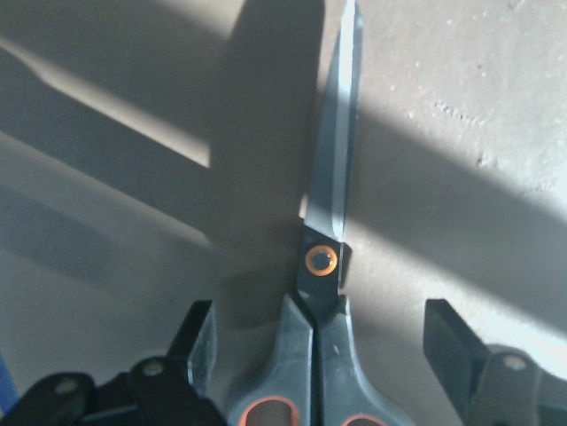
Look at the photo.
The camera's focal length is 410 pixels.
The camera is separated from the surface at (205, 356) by 13.4cm.
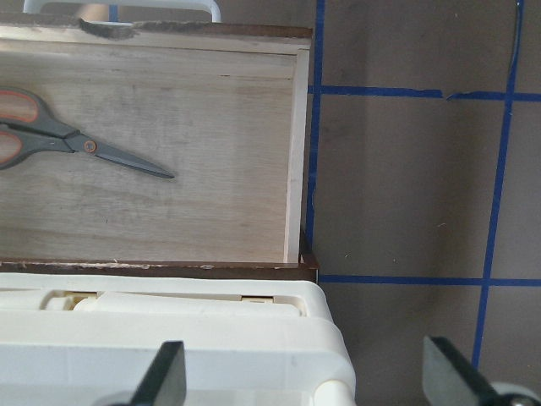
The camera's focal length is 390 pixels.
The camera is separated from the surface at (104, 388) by 19.5cm.
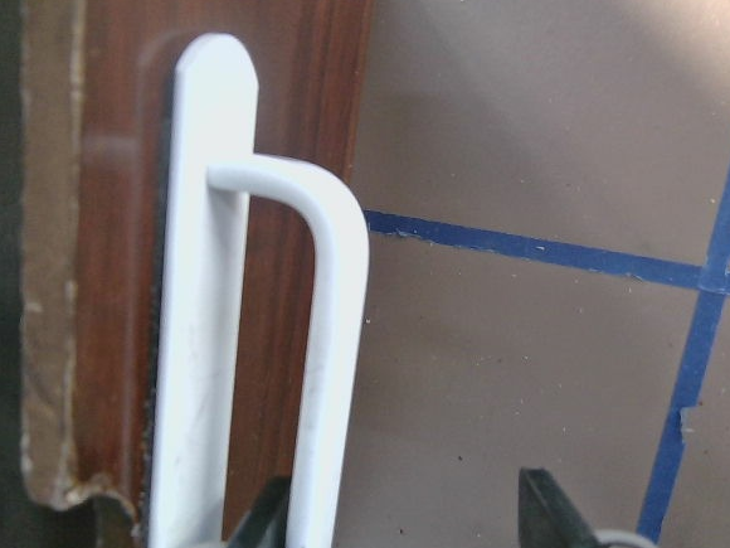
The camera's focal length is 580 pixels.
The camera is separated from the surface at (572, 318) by 25.2cm.
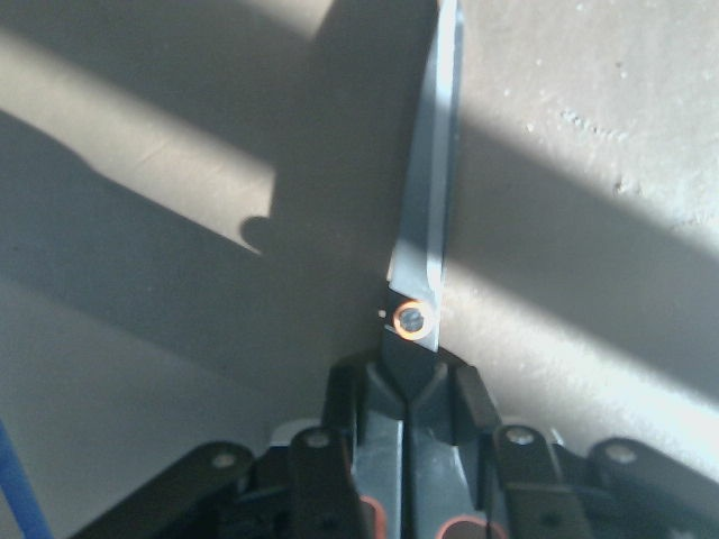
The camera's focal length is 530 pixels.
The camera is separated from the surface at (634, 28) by 12.4cm.
